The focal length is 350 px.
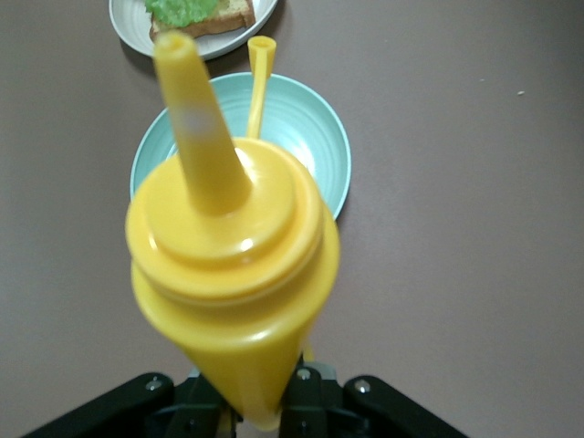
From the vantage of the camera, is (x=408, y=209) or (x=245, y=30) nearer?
(x=408, y=209)

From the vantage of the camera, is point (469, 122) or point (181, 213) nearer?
point (181, 213)

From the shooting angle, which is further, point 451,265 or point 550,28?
point 550,28

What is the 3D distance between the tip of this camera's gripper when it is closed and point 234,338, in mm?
104

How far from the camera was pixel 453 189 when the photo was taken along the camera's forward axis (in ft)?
1.00

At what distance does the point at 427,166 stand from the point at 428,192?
2.4cm

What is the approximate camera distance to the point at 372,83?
1.134 ft

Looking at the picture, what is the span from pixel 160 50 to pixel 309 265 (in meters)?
0.04

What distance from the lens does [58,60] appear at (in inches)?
16.19

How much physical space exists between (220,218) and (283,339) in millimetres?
27

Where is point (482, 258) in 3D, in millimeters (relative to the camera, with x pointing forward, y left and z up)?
(285, -152, -31)

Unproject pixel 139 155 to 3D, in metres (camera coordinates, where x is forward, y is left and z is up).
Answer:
(0.323, 0.143, 0.060)

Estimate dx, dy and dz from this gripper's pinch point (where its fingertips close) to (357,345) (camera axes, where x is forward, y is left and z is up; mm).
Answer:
(114, -60, -39)

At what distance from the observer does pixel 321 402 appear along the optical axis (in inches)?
3.96

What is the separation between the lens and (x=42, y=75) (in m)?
0.41

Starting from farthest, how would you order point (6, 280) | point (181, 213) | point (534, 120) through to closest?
point (6, 280) > point (534, 120) > point (181, 213)

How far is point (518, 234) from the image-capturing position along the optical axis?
287 mm

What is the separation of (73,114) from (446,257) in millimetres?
408

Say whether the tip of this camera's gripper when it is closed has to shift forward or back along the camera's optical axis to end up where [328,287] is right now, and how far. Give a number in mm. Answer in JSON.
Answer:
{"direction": "back", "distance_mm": 90}

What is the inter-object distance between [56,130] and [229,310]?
16.48 inches

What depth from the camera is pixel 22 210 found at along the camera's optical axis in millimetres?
357

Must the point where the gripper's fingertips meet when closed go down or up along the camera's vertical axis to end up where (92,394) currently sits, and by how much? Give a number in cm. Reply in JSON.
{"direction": "down", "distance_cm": 8.7}

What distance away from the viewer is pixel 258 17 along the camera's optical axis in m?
0.37

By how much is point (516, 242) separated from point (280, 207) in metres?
0.29

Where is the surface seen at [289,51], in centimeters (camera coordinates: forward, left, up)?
(37.0, 0.5, 17.8)

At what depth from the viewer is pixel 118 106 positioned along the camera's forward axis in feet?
1.25

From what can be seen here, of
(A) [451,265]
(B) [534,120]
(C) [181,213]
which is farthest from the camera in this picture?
(B) [534,120]
